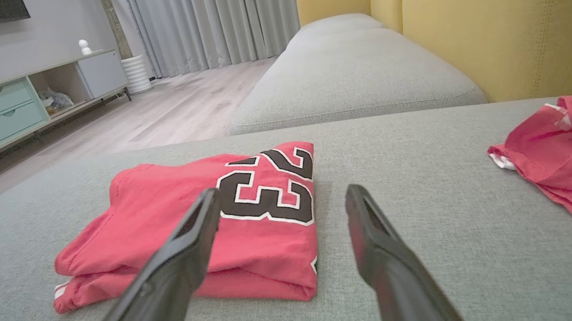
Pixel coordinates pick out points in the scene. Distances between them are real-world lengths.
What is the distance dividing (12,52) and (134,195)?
286.5cm

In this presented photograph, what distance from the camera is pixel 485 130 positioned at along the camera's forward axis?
34.4cm

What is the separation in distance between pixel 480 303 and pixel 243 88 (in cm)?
251.0

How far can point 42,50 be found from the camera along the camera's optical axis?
8.128 feet

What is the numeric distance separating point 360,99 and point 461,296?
0.504 meters

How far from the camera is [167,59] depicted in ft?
12.818

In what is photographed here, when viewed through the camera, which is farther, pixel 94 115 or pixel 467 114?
pixel 94 115

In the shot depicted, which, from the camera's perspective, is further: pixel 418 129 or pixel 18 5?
pixel 18 5

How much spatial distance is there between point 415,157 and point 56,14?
11.180 ft

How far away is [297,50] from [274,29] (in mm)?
2567

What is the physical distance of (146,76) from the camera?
3.350 metres

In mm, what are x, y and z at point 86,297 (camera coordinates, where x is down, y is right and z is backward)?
(104, -152, -224)

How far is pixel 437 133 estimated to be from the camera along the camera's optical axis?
357 millimetres

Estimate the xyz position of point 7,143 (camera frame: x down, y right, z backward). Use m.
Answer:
(-0.109, -1.729, -1.838)

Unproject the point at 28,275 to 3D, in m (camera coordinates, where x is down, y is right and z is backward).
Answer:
(0.108, -0.241, -0.273)

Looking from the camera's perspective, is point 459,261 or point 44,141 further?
point 44,141

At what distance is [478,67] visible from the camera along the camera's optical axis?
0.685 meters

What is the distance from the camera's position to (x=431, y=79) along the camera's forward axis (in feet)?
2.122

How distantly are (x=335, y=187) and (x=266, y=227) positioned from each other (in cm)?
9.6

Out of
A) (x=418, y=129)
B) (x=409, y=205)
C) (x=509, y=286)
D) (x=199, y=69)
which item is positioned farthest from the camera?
(x=199, y=69)

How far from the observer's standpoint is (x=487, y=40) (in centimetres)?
63.6

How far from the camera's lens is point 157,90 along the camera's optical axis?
3.219 meters

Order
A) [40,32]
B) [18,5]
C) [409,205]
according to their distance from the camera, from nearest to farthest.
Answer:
[409,205], [18,5], [40,32]
